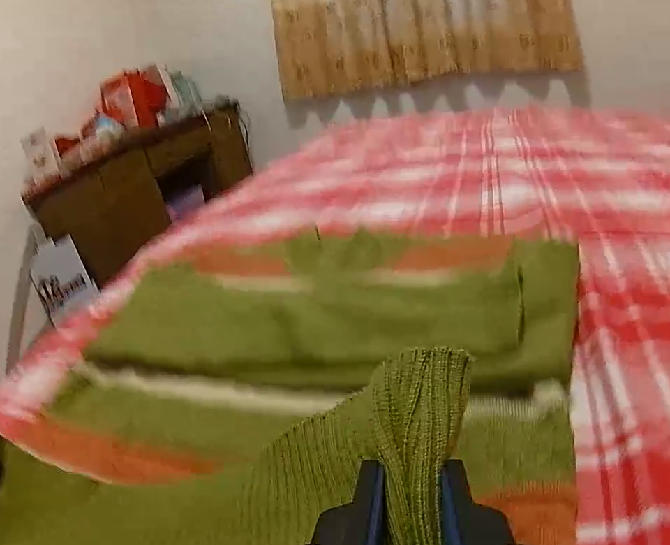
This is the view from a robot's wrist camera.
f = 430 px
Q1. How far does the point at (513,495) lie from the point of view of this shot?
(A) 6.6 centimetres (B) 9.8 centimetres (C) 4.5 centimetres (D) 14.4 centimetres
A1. D

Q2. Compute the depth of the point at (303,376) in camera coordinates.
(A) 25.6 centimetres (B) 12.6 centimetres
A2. A

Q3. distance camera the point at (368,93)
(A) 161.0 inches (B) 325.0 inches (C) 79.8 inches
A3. C

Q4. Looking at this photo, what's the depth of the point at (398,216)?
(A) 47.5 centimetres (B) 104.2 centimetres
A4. A

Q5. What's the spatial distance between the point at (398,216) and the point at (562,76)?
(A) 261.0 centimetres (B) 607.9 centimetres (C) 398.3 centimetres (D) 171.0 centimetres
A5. D

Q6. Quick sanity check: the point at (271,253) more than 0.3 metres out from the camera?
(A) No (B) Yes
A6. B

